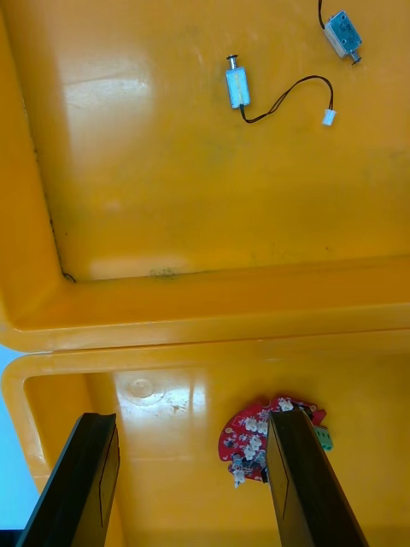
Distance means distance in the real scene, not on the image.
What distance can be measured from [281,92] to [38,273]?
0.195 metres

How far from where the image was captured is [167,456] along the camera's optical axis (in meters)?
0.300

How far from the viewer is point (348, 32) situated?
18.4 cm

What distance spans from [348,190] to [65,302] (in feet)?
0.666

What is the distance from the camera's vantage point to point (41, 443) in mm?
220

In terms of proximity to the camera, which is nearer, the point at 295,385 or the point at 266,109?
the point at 266,109

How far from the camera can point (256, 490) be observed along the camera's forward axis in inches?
12.08

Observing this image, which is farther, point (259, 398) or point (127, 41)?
point (259, 398)

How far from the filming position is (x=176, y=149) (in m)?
0.219

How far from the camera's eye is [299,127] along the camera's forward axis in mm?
211

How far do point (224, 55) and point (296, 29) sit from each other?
0.044 metres

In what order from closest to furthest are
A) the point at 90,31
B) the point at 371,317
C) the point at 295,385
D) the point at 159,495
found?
the point at 371,317 → the point at 90,31 → the point at 295,385 → the point at 159,495

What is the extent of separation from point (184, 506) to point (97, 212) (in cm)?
28.7

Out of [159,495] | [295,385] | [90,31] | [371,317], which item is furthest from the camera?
[159,495]

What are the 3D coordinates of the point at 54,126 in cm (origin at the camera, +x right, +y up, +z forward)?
(-9.4, 9.2, 21.9)

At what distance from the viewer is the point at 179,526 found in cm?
32.8

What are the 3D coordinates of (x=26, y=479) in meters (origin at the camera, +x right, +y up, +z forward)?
(-0.164, -0.207, 0.320)

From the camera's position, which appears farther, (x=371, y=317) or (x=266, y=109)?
(x=266, y=109)

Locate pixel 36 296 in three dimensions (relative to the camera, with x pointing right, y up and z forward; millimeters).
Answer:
(-106, -20, 220)

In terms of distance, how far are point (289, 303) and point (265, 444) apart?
5.87 inches

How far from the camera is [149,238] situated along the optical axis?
0.239m

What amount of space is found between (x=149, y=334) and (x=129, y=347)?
0.015 m

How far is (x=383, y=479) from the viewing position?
0.968 ft
